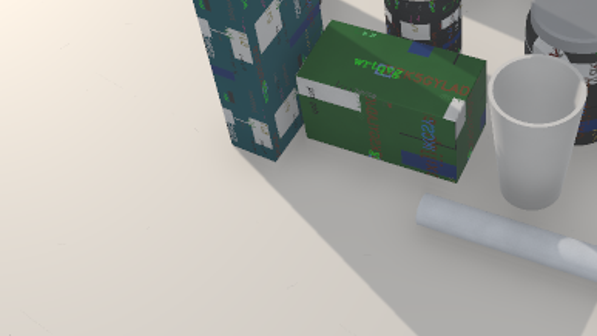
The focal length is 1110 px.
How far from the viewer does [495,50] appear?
933 mm

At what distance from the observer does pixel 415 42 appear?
0.84 m

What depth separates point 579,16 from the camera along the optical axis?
782 millimetres

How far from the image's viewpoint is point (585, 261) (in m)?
0.77

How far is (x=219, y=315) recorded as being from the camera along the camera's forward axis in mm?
809

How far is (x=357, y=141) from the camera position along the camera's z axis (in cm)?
87.0

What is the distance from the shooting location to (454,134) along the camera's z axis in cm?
80.6

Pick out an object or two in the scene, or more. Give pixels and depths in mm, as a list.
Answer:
- box [259,23]: 785 mm

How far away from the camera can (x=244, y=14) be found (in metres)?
0.76
